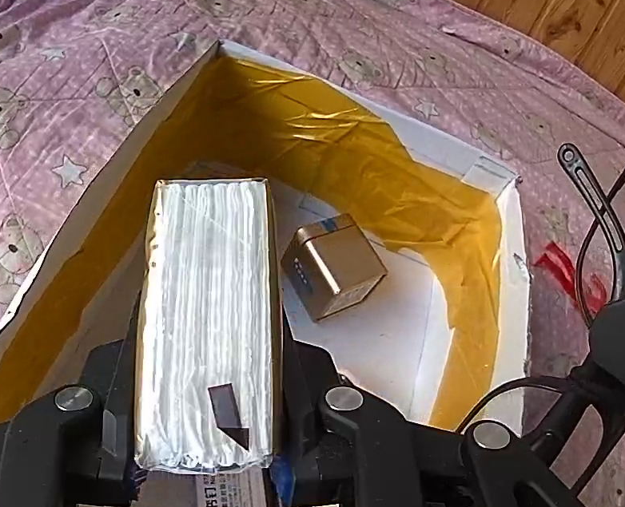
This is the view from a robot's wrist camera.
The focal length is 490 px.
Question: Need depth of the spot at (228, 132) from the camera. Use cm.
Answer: 34.7

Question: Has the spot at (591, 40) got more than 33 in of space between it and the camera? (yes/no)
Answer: no

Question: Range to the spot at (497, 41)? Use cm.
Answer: 63.1

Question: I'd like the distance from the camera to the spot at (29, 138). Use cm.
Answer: 33.1

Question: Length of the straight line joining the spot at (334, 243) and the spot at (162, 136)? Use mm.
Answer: 129

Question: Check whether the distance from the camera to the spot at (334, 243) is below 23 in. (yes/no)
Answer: yes

